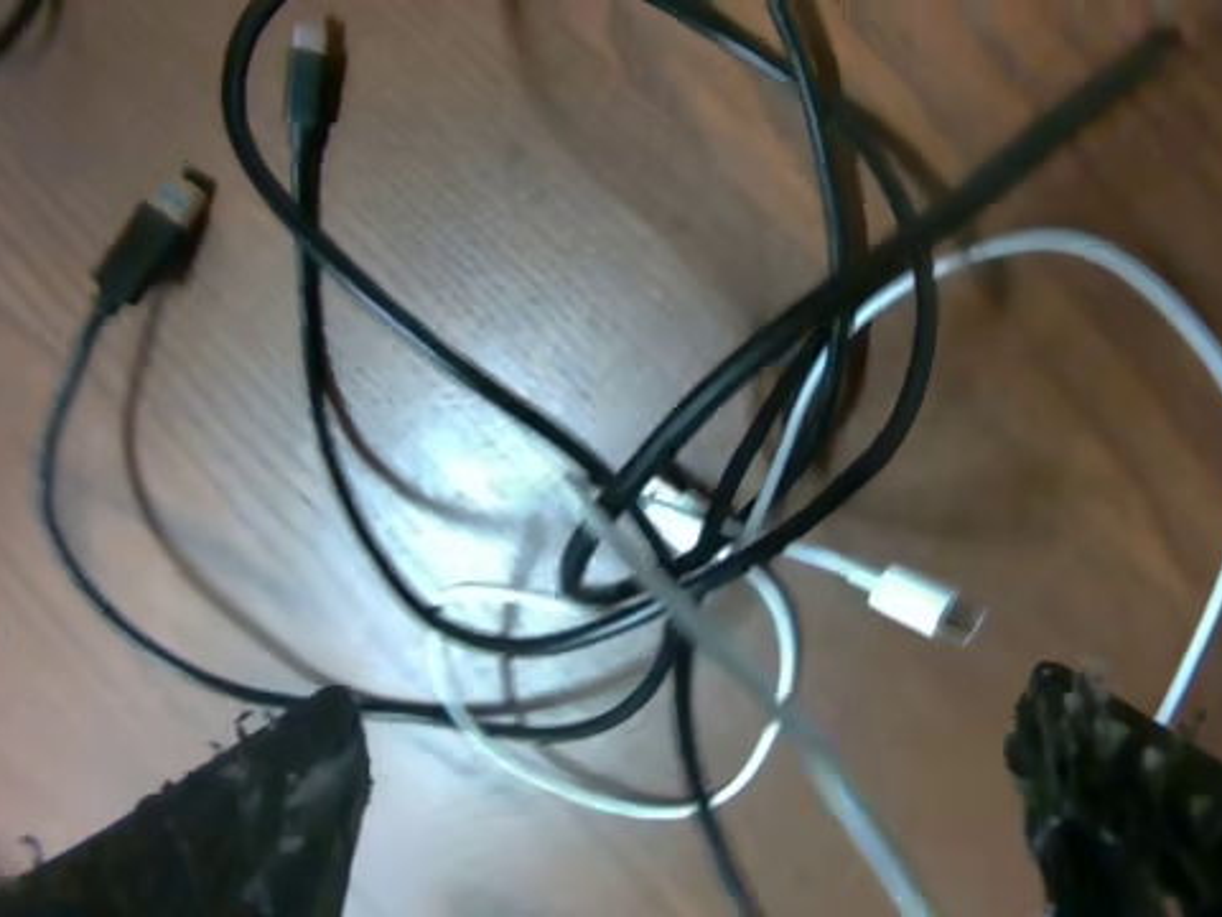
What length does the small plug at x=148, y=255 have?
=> 2.0 in
